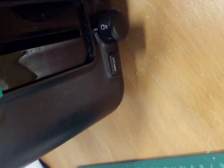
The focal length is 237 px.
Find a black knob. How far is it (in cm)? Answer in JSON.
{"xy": [112, 26], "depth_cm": 26.9}
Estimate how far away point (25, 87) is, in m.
0.209
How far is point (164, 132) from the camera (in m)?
0.358
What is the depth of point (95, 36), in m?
0.276
